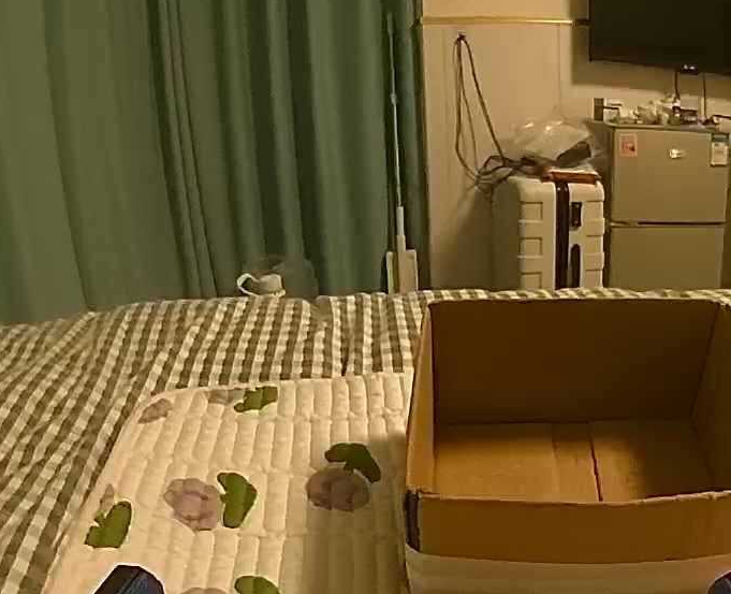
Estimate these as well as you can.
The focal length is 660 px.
distance the surface at [543, 69] to the surface at [450, 509] (cm) = 213.1
camera depth of the flowered quilt seen at [244, 468] (cm) = 46.7
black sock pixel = black sock not visible
dist the surface at [672, 52] to the surface at [41, 49] (cm) = 195.8
